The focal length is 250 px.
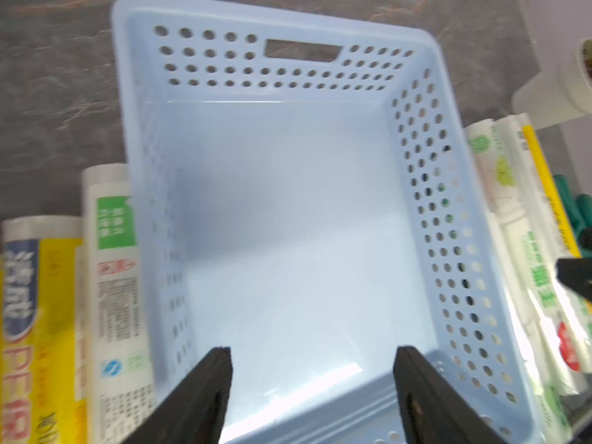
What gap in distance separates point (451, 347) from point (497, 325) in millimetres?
61

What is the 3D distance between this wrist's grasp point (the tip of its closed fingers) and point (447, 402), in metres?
0.048

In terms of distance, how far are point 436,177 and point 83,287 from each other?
0.994 ft

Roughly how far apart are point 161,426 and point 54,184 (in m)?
0.212

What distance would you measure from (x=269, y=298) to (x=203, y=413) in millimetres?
141

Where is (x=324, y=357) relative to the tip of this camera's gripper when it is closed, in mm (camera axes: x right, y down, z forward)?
(22, 68, 135)

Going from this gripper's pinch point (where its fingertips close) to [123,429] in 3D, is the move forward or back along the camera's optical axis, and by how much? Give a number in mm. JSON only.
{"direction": "forward", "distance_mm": 54}

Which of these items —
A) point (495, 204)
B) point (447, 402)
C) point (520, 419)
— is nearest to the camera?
point (447, 402)

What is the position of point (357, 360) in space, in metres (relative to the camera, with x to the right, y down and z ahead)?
(0.060, 0.125, 0.239)

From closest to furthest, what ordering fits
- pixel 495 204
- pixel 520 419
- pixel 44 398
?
pixel 44 398, pixel 520 419, pixel 495 204

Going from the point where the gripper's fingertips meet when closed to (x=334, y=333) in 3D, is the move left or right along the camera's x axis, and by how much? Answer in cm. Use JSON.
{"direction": "right", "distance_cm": 3.3}

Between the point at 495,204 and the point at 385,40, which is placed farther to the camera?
the point at 495,204

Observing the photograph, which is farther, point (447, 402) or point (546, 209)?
point (546, 209)

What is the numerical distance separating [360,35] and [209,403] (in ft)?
0.817

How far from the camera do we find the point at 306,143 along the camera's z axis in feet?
0.854

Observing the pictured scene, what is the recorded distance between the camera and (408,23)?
0.337m

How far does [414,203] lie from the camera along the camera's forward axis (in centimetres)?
27.8

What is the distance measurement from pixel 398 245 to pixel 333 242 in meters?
0.080

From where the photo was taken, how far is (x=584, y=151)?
40.8cm

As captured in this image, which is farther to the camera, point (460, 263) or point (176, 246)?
point (460, 263)

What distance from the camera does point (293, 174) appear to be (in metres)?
0.251

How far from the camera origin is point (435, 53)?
22.8cm

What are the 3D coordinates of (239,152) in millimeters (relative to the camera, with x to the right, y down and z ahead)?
(-53, -61, 237)

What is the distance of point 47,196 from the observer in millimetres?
195

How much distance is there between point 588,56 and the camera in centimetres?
30.1

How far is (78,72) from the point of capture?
0.698 ft

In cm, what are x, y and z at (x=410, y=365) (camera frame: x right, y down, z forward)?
(3.6, 4.2, 7.7)
